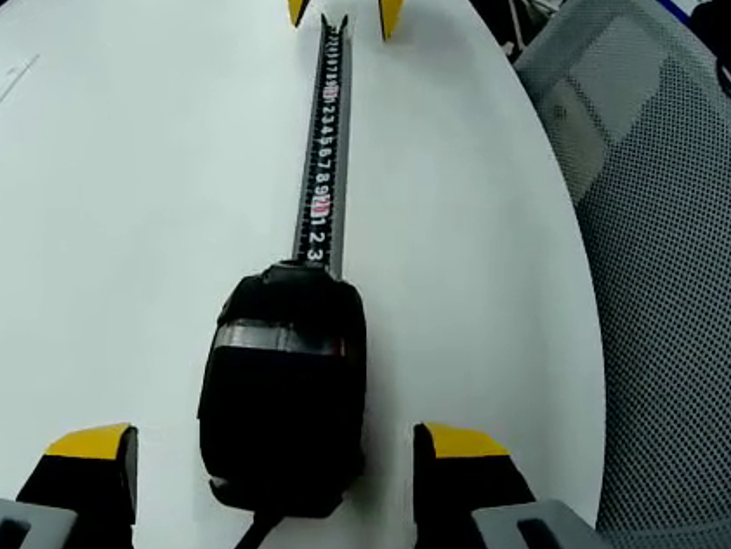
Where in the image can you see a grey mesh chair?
(679, 185)

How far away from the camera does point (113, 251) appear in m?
0.18

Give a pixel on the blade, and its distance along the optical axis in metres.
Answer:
(323, 141), 0.222 metres

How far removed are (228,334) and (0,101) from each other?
47.3 centimetres

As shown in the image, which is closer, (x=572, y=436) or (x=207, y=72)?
(x=572, y=436)

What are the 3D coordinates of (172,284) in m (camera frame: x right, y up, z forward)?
(-0.105, -0.006, 0.182)

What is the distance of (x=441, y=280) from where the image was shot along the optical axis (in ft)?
0.67

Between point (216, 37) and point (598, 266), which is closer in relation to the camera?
point (598, 266)

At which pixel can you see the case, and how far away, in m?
(283,384), 0.080 m

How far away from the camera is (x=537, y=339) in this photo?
0.20 m

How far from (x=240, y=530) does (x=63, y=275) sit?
0.18m

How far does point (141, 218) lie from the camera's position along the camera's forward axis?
0.644 ft

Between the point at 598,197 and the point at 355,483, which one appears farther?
the point at 598,197

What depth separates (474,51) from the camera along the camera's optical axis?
307 mm

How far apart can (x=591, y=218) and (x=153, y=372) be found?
30.7 centimetres

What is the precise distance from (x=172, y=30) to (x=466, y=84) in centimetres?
30.8

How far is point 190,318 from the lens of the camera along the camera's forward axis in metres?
0.18

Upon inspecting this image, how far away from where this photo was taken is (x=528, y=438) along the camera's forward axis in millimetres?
175

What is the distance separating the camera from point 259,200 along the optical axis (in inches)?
8.31

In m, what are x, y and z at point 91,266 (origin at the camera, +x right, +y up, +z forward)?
(-0.163, 0.003, 0.176)
